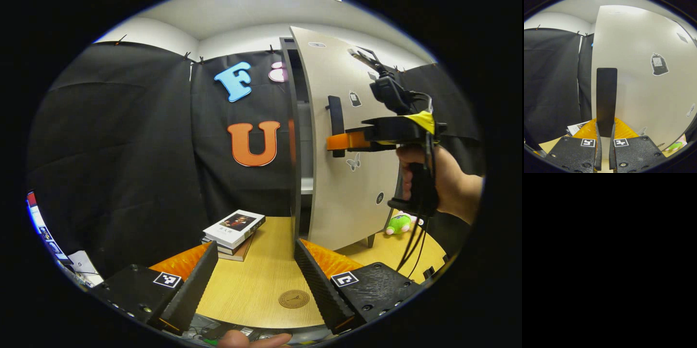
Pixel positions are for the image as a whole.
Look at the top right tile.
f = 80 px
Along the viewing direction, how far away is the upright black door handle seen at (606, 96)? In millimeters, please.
115 mm.
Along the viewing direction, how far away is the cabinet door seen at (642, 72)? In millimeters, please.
132 mm.
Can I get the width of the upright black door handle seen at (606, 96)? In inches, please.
1.2 in.
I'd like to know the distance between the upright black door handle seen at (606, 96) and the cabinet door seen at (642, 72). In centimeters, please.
8.6 cm.
